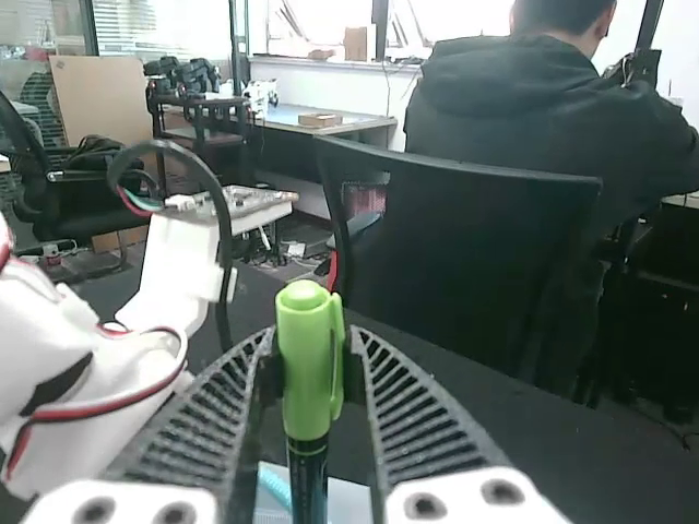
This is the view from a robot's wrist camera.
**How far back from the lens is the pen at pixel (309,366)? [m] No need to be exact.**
0.12

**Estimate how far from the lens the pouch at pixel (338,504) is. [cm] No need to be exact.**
34

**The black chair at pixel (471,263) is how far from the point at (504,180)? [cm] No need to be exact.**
13

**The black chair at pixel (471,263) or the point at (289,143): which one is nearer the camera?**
black chair at pixel (471,263)

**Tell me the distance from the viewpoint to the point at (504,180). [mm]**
629

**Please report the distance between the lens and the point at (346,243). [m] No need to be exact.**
0.80

